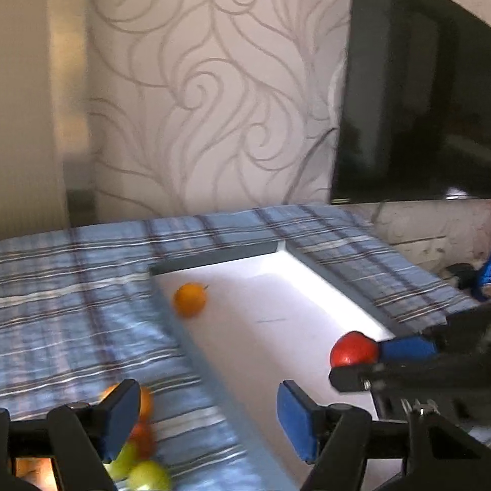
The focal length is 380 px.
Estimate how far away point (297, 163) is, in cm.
75.7
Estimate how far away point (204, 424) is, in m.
0.28
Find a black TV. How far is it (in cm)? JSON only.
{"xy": [437, 90], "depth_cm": 66.5}
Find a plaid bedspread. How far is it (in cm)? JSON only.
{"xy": [29, 326], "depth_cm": 37.0}
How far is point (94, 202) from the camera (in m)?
0.58
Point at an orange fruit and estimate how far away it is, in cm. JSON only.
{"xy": [189, 298], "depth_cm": 38.7}
